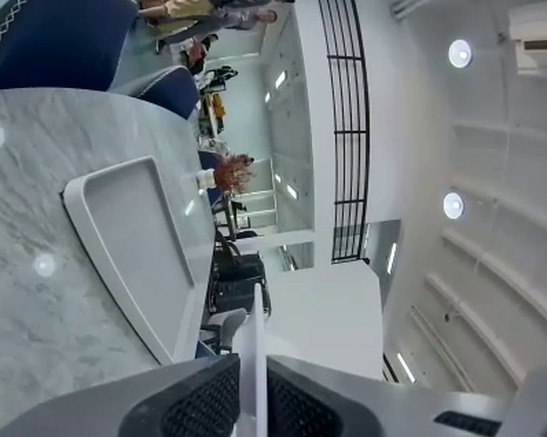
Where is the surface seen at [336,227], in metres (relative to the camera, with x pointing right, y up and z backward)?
(1.418, -0.184, -4.694)

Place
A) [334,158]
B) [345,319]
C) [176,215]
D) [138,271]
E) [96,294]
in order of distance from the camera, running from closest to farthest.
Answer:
[96,294], [138,271], [176,215], [345,319], [334,158]

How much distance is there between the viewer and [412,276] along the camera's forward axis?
527.5cm

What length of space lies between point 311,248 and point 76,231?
4.756 m

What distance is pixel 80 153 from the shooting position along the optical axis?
21.5 centimetres

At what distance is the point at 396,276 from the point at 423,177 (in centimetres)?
266.4

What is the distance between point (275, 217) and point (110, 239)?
671.8 centimetres

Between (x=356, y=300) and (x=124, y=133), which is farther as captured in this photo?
(x=356, y=300)

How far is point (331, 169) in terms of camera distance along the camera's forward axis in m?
4.168

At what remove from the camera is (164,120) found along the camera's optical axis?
58.0 cm

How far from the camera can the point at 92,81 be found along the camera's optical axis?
11.82 inches

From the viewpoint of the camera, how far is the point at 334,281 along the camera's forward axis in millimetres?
4237

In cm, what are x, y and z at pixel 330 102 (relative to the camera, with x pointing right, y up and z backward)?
(109.3, 218.8, -374.2)

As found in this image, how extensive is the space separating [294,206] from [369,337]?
3.525 meters

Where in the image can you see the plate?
(253, 351)

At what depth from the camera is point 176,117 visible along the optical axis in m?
0.724

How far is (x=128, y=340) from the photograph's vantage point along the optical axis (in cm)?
23.8

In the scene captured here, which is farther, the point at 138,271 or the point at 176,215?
the point at 176,215
